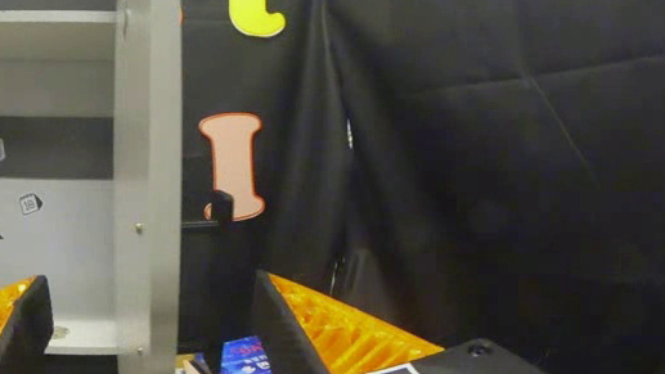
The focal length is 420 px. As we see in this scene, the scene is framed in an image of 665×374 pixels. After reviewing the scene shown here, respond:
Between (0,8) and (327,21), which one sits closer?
(0,8)

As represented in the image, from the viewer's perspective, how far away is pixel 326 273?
45.74 inches

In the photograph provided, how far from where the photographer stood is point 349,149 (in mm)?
1151

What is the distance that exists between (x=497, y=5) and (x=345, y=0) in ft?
1.724

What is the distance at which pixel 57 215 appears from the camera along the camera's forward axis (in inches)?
21.65

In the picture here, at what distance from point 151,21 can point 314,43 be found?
1.070 meters

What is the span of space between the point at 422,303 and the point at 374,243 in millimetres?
238

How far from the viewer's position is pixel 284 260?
1162mm

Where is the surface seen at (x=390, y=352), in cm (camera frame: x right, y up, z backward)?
(2.1, -5.2, -11.0)

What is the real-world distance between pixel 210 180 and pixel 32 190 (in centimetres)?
51.7

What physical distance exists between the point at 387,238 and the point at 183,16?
830 mm

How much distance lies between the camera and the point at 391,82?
3.166ft

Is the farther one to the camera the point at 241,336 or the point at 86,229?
the point at 241,336

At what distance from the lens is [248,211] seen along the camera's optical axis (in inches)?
43.06

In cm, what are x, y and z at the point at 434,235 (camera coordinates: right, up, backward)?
(23.8, -12.9, -92.5)

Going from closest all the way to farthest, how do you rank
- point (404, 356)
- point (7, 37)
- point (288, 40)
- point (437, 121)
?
point (404, 356)
point (7, 37)
point (437, 121)
point (288, 40)

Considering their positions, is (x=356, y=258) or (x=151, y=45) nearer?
(x=151, y=45)

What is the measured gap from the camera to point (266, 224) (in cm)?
114.3

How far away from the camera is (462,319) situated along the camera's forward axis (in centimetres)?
85.2

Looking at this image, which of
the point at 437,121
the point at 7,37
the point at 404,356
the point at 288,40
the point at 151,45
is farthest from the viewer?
the point at 288,40

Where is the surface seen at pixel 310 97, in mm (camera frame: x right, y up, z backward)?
(-57, 284, -1155)

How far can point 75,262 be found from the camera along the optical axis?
577 mm

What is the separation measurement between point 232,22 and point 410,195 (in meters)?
0.685
